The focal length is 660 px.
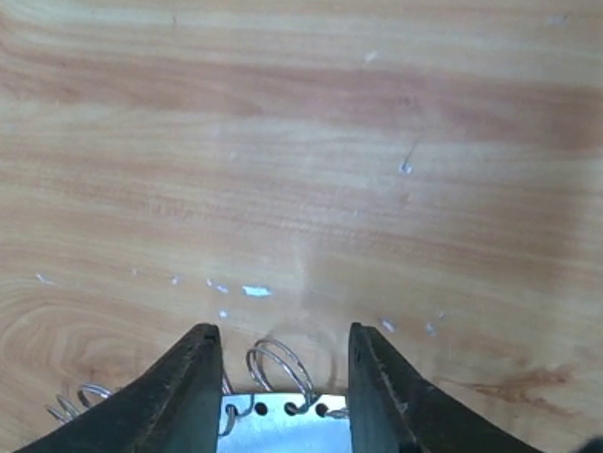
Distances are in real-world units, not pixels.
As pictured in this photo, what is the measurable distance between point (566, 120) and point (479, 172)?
2.1 centimetres

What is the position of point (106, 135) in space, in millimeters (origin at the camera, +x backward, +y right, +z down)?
(-195, -58, -27)

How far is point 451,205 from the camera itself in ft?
0.52

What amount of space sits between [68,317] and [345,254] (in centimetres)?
10.0

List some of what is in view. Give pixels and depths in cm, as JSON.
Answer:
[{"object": "wooden desk", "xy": [562, 129], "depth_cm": 14.6}]

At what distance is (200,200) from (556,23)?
9.9 cm

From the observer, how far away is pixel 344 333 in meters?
0.17

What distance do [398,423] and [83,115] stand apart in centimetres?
14.8

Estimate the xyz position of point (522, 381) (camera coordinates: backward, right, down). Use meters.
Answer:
(-0.157, 0.053, 0.037)

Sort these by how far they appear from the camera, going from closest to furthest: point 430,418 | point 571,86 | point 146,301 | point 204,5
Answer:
point 430,418 < point 571,86 < point 204,5 < point 146,301

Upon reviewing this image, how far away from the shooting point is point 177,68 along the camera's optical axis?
182mm

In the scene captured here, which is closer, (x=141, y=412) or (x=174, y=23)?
(x=141, y=412)

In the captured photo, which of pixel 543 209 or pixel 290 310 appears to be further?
pixel 290 310

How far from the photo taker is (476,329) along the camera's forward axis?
0.16m

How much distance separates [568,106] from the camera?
144 millimetres

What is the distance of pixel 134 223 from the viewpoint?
0.20 meters

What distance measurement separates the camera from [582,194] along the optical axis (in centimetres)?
14.6

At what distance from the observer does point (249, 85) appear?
174 mm
